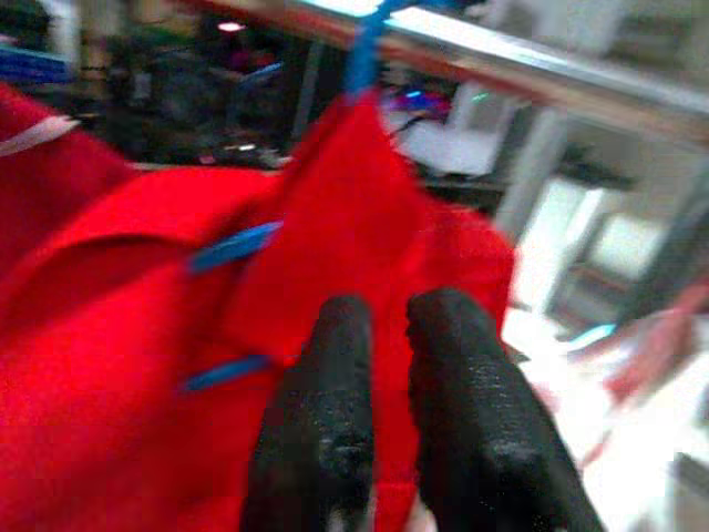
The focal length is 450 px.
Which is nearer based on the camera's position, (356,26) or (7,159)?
(356,26)

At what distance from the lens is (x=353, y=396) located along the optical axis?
6.4 centimetres

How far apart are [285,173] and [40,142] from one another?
8.09 inches

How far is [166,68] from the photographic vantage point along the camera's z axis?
0.859m

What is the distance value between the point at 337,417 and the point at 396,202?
0.403ft

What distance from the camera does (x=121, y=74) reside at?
0.903m

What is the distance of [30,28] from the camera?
2.898ft

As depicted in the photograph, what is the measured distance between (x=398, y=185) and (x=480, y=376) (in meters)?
0.115

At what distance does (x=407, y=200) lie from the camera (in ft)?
0.581

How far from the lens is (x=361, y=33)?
0.487 ft

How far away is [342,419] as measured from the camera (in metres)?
0.060

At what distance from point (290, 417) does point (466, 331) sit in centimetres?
3.2

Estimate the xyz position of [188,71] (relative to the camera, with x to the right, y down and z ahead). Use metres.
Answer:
(-0.324, -0.367, 0.864)

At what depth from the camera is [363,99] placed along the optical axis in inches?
5.90

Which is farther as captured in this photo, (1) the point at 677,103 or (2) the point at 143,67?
(2) the point at 143,67

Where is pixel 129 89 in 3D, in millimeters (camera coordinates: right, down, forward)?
(-449, -340, 881)

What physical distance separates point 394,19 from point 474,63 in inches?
1.22

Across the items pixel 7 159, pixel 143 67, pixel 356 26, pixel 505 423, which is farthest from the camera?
pixel 143 67

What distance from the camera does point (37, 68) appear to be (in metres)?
0.867

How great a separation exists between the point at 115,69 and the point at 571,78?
1008mm

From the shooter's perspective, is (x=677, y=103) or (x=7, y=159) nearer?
(x=677, y=103)

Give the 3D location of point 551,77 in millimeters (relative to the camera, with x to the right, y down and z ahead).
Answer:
(66, -63, 154)

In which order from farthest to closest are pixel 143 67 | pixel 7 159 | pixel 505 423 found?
pixel 143 67 > pixel 7 159 > pixel 505 423
